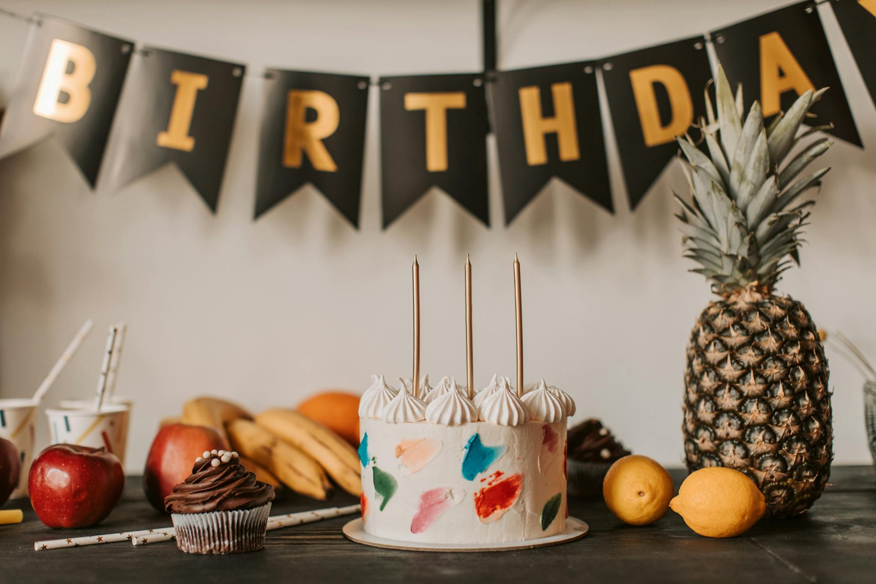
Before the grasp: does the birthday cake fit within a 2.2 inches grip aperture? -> no
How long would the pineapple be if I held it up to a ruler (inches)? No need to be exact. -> 13 inches
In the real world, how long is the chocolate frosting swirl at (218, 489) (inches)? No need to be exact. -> 3 inches
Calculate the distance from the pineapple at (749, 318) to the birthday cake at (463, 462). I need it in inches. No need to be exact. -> 10 inches
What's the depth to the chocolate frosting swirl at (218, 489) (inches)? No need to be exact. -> 25 inches
